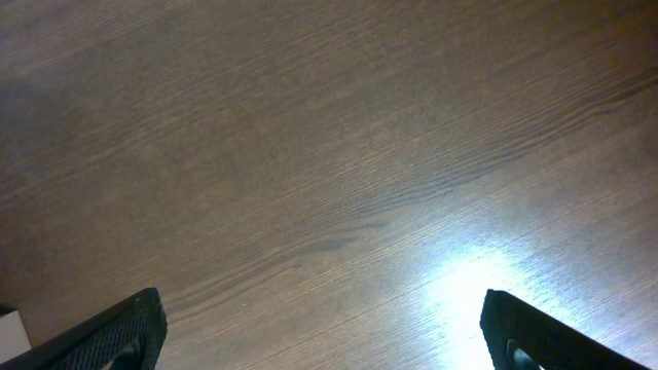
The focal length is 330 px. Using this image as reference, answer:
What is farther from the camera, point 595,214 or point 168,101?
point 595,214

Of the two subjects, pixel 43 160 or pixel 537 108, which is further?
pixel 537 108

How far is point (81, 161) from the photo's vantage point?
315 mm

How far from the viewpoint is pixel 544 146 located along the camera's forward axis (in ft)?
1.141

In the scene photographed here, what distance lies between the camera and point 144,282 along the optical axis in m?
0.324

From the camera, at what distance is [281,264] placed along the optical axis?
0.333 metres

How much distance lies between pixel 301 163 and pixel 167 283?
0.176m

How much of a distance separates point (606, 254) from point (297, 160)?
1.140 ft

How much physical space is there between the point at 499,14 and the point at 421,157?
16.8 centimetres

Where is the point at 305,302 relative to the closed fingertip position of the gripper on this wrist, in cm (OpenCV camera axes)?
(-2.0, 8.5, 24.1)

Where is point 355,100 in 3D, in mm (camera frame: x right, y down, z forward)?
(29, -83, 332)

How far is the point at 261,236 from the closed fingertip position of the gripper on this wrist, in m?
0.244

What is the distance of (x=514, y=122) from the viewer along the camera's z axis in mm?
344

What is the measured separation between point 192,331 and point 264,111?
22.9 centimetres

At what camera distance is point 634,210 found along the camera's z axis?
0.358 m

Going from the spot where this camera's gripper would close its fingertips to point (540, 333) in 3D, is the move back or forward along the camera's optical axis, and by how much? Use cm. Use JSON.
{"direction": "back", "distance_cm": 2.4}

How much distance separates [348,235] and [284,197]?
0.244 feet

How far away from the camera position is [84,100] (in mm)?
313

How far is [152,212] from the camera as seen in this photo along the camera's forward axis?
32.2cm

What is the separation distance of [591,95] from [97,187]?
51.1 cm

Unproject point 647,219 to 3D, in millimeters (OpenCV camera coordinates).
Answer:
(349, 39, 360)

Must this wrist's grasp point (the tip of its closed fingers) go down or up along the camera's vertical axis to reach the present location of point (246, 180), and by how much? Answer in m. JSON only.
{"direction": "up", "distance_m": 0.038}

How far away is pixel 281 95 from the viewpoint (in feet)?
1.070

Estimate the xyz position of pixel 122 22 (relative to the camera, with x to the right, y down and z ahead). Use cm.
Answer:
(-19.3, -15.3, 31.3)
